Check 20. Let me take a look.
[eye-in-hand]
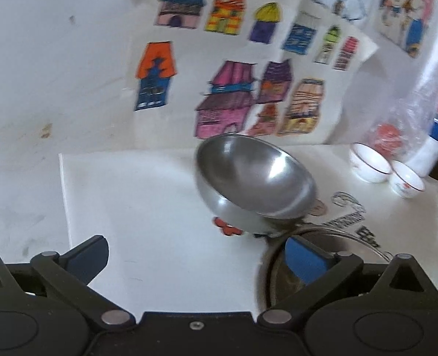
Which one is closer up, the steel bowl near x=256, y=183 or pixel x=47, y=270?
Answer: pixel x=47, y=270
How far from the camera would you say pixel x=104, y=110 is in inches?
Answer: 10.7
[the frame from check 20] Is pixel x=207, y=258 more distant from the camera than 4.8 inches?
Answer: yep
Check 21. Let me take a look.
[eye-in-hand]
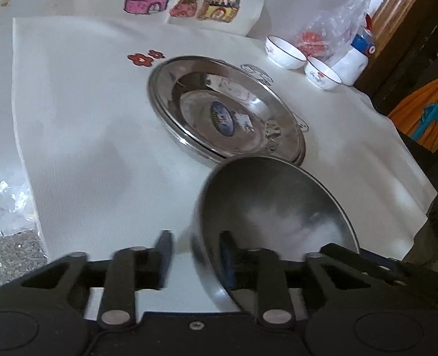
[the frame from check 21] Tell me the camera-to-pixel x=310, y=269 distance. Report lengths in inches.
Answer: 3.4
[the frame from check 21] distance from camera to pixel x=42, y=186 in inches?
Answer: 6.0
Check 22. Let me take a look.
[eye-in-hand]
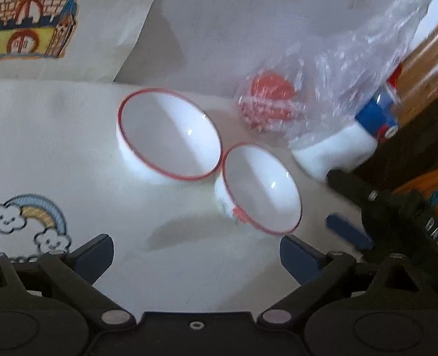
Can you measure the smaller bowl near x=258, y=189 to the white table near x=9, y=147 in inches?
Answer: 8.5
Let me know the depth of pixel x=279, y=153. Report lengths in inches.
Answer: 13.4
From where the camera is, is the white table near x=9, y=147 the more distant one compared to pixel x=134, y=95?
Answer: nope
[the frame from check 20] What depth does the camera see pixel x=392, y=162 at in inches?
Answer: 17.8
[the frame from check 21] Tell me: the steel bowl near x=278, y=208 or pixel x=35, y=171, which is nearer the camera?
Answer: pixel x=35, y=171
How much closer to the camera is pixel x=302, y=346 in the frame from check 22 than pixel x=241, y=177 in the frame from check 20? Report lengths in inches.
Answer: 9.2
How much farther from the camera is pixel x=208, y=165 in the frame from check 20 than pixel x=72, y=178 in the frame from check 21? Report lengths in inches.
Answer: 3.7
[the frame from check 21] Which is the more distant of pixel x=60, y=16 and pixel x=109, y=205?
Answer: pixel x=60, y=16
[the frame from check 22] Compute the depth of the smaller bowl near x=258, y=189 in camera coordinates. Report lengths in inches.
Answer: 10.3
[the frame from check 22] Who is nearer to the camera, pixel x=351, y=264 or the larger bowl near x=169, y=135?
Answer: pixel x=351, y=264
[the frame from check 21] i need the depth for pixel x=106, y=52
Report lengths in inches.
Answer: 11.0
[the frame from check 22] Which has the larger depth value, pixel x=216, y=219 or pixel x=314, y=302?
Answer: pixel x=216, y=219
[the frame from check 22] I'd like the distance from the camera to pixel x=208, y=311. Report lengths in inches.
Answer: 7.1
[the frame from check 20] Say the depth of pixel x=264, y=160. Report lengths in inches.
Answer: 11.9
